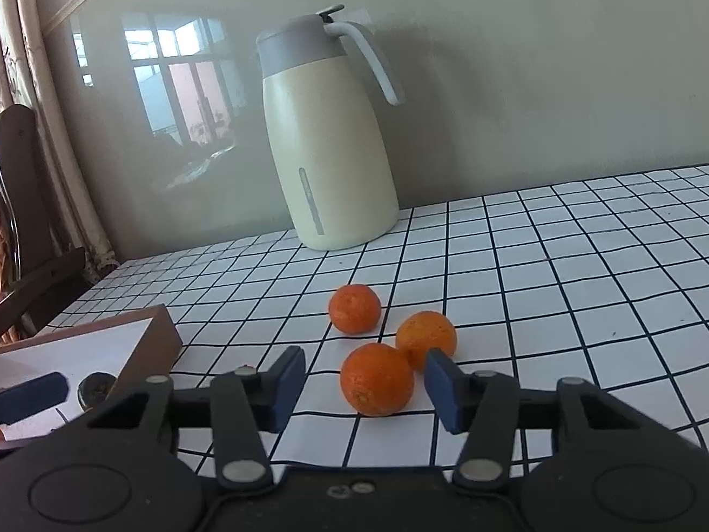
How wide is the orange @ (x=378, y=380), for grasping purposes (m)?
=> About 0.039 m.
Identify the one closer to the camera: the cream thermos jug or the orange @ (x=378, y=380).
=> The orange.
